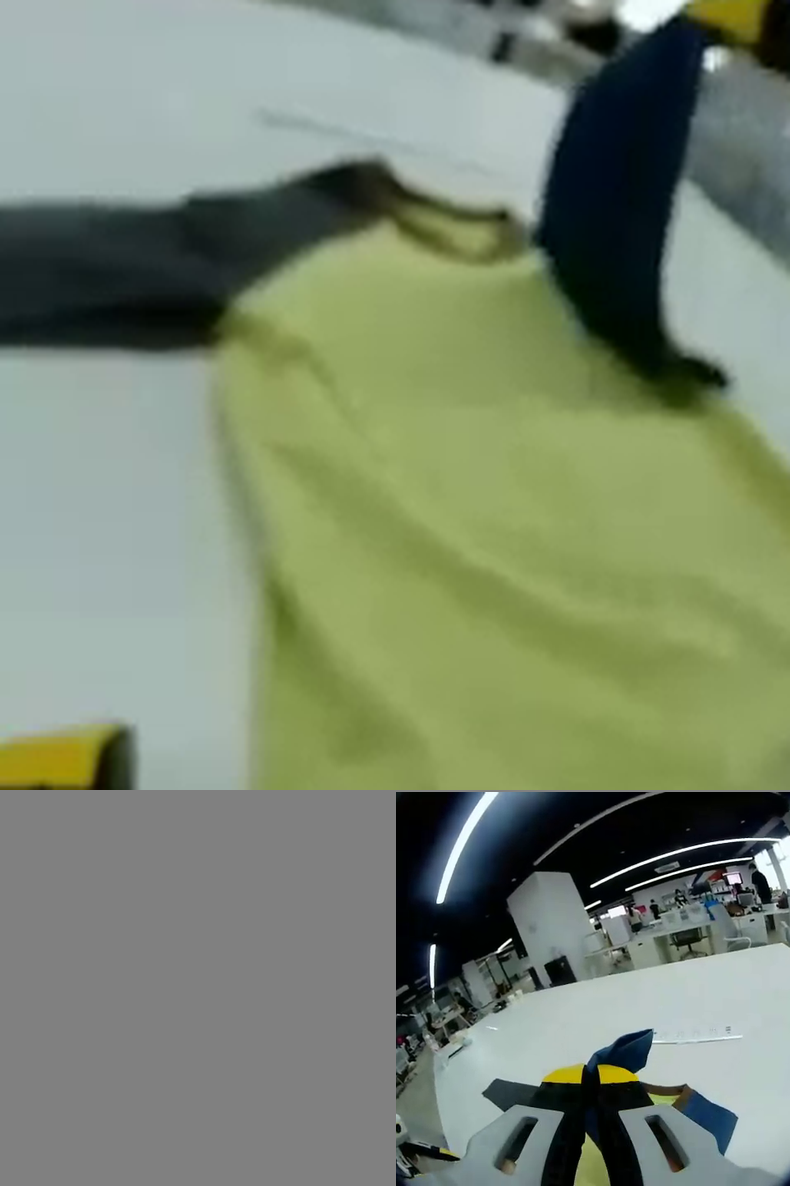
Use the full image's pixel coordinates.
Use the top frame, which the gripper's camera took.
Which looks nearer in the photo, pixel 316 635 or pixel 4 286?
pixel 316 635

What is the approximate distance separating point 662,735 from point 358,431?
0.162 meters

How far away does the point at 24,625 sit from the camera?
0.171 metres

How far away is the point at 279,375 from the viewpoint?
28.4cm

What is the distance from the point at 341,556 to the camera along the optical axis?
0.743 feet

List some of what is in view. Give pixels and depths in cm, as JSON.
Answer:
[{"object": "yellow shirt", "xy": [517, 559], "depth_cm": 25.6}]

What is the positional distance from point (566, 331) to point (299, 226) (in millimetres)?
173

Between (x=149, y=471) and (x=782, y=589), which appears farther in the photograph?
(x=782, y=589)

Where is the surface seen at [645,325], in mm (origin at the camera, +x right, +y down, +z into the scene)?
(147, -42, 395)

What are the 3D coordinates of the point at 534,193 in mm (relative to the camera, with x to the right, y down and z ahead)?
(129, -194, 644)

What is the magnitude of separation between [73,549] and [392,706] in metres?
0.107

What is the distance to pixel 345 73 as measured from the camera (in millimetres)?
749

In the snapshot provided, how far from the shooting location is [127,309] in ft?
0.935

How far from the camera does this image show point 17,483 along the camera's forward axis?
0.206m

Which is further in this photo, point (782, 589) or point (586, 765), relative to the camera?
point (782, 589)

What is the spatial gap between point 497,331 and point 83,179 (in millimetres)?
255

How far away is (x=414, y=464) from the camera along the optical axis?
276mm

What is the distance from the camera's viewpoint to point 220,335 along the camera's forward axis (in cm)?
29.8
